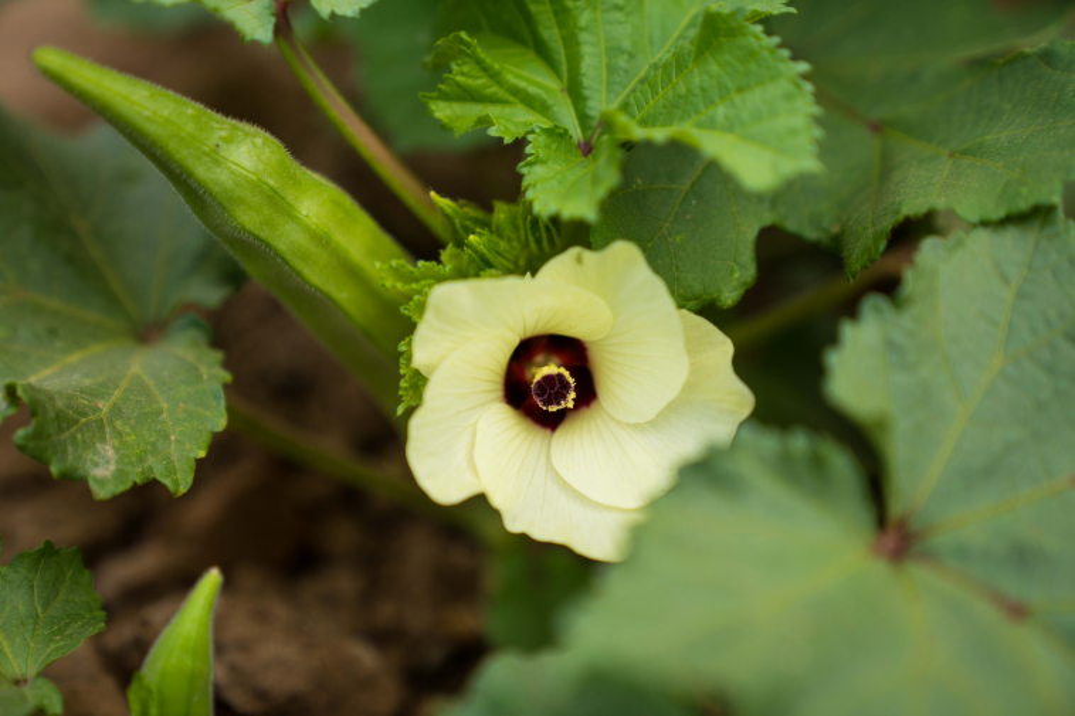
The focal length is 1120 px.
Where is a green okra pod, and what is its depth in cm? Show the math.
Pixel: (261, 211)
Edge pixels: (46, 47), (400, 339)
Size in pixels = √((400 − 46)² + (339 − 47)²) = 459 px
Physical size ≈ 9.6 cm
Depth = focal length × physical size / size in pixels = 1120 × 9.6 / 459 = 23.4 cm
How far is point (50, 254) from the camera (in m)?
0.272
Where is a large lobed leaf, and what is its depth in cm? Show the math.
Pixel: (687, 223)
Edge pixels: (624, 168), (753, 281)
Size in pixels = √((753 − 624)² + (281 − 168)²) = 171 px
Physical size ≈ 3.5 cm
Depth = focal length × physical size / size in pixels = 1120 × 3.5 / 171 = 22.9 cm
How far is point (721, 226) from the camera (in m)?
0.231
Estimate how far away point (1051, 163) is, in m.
0.213
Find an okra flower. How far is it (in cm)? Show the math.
Pixel: (569, 394)
Edge pixels: (413, 417), (733, 375)
Size in pixels = √((733 − 413)² + (417 − 375)²) = 323 px
Physical size ≈ 6.1 cm
Depth = focal length × physical size / size in pixels = 1120 × 6.1 / 323 = 21.2 cm
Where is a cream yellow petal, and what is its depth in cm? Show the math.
Pixel: (504, 315)
Edge pixels: (419, 325), (606, 304)
Size in pixels = √((606 − 419)² + (325 − 304)²) = 188 px
Physical size ≈ 3.4 cm
Depth = focal length × physical size / size in pixels = 1120 × 3.4 / 188 = 20.3 cm
